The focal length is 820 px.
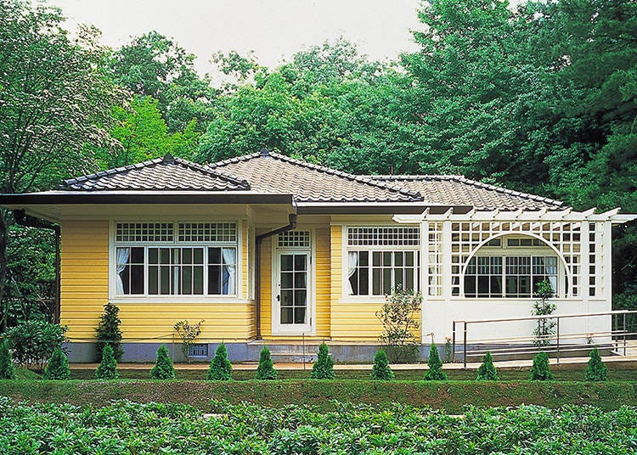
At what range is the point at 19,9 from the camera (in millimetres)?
19406

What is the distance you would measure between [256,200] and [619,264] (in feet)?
44.3

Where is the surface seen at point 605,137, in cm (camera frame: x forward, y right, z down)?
(2645, 924, -292)

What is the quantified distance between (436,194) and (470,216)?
11.2 ft

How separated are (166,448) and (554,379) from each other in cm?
693

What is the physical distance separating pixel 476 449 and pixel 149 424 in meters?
2.88

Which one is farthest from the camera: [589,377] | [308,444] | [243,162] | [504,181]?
[504,181]

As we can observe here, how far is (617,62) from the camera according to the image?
69.1 ft

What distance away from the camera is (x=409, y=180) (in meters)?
21.4

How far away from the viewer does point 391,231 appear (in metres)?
16.8

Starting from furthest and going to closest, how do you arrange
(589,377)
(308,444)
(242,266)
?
1. (242,266)
2. (589,377)
3. (308,444)

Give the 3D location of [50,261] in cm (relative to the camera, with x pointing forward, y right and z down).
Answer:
(2195, -717, 92)

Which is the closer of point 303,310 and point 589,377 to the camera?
point 589,377

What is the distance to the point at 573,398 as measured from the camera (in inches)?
415

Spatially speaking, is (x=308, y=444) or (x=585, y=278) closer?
(x=308, y=444)

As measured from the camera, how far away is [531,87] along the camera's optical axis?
28000 millimetres

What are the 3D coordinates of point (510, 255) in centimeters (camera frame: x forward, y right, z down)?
(1695, 398, 57)

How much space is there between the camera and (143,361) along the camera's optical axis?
51.0ft

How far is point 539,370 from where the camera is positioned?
11.4m

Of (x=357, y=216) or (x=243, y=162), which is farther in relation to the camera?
(x=243, y=162)

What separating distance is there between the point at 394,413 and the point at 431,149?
890 inches

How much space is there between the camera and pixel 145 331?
51.4ft

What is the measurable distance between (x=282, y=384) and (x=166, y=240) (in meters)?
5.83
